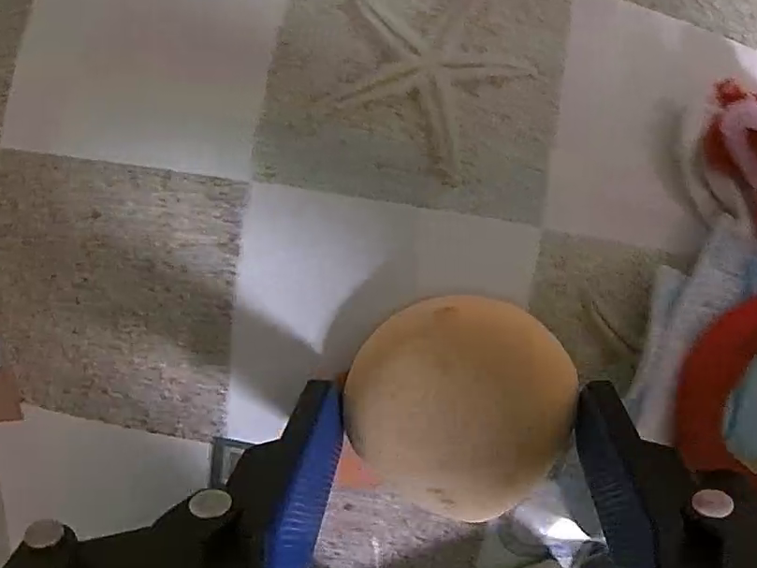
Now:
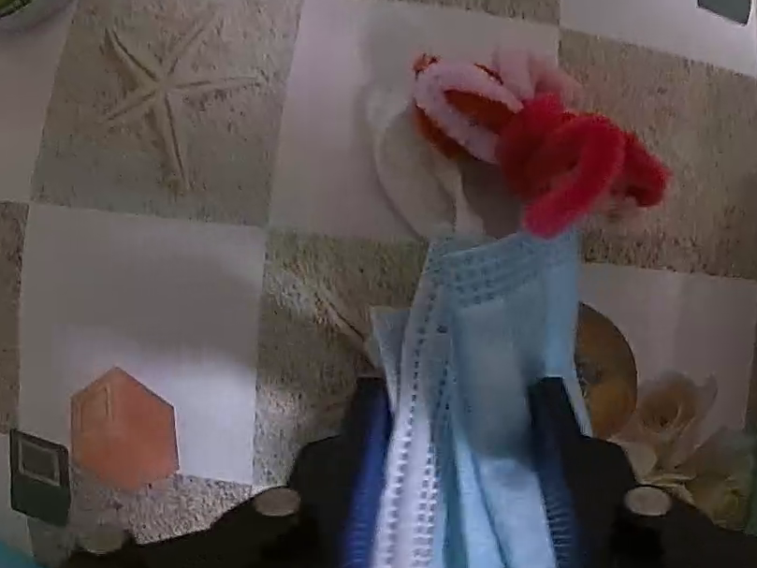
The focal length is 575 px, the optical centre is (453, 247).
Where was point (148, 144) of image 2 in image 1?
[411, 128]
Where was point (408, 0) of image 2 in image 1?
[664, 13]
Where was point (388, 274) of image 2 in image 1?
[642, 277]
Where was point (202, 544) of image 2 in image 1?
on the gripper
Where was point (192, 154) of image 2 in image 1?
[463, 145]
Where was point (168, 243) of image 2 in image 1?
[436, 238]
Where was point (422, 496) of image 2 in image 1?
hidden
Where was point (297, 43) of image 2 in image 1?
[568, 40]
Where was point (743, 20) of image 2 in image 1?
out of view
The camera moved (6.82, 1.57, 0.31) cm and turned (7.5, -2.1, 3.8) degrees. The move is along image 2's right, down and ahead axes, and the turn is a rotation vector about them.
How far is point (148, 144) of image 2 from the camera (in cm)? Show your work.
Match in image 1: (411, 128)
Lens distortion: too large to triangulate
Depth by eye ≈ 12.4 cm
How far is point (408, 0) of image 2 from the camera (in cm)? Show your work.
Match in image 1: (664, 13)
Lens distortion: too large to triangulate
Depth by eye ≈ 13.6 cm
